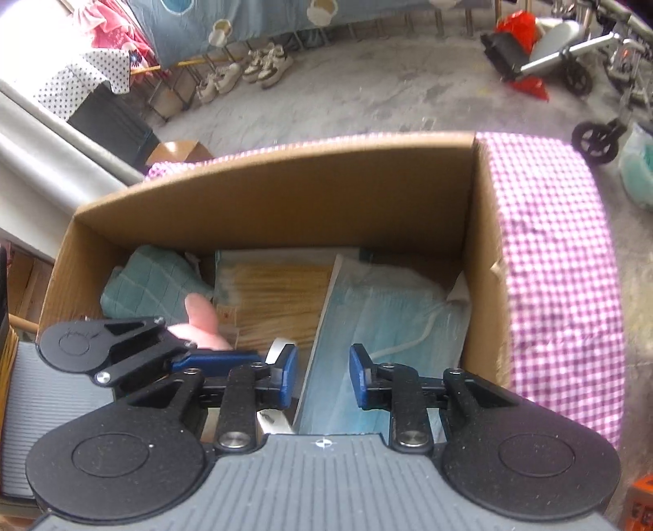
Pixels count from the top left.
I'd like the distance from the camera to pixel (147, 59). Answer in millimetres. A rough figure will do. 1245 mm
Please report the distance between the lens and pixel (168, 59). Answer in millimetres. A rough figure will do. 1266 mm
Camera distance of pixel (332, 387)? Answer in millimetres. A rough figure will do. 188 mm
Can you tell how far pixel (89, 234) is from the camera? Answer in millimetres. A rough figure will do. 255 mm
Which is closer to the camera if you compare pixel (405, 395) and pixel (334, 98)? pixel (405, 395)
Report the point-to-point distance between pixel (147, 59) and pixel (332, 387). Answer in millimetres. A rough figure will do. 2065 mm
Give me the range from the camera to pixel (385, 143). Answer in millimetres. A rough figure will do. 131 mm
